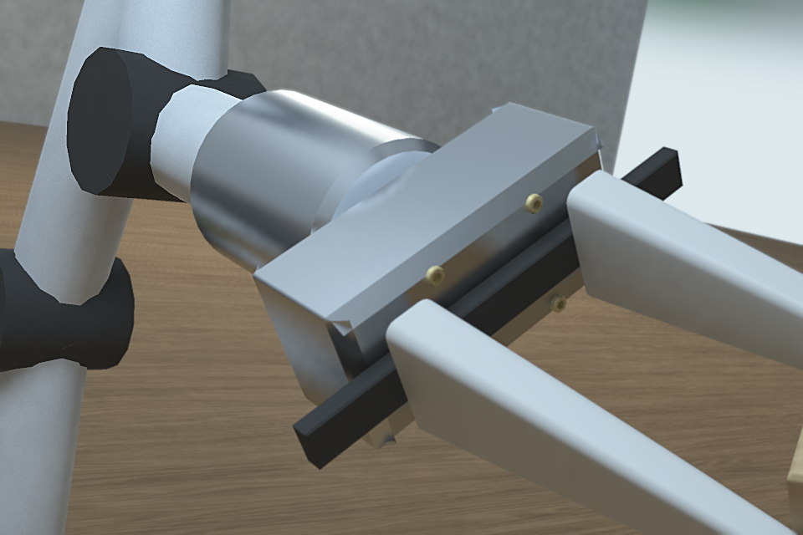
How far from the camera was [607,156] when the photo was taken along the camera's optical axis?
5.925 m

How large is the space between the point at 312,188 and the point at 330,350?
0.055m

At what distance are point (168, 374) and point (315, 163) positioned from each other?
0.812m

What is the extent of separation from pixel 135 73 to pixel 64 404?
0.569ft

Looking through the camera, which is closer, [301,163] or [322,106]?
[301,163]

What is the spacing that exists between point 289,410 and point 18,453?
55.1cm

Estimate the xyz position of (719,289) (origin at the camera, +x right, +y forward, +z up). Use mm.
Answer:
(72, 248, -5)

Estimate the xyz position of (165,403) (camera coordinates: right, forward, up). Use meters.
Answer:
(-0.211, 0.980, -0.121)

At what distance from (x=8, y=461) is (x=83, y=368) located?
5.0cm

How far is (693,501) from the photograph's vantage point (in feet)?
0.658

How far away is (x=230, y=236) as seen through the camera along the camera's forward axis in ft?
1.081

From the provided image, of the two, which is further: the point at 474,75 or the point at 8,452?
the point at 474,75

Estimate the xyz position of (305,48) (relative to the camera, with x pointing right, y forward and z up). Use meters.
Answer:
(-0.410, 4.702, 0.935)

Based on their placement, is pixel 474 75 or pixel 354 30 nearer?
pixel 354 30

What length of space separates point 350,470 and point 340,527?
125mm

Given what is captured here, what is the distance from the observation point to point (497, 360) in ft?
0.775

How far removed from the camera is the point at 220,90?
0.402m

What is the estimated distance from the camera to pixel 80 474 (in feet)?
2.561

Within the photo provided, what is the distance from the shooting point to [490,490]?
90.0cm

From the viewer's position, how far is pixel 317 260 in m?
0.273

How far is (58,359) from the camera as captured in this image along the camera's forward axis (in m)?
0.476

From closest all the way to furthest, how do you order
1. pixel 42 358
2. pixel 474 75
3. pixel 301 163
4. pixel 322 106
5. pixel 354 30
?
pixel 301 163
pixel 322 106
pixel 42 358
pixel 354 30
pixel 474 75

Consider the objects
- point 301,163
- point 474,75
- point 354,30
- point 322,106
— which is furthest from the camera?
point 474,75
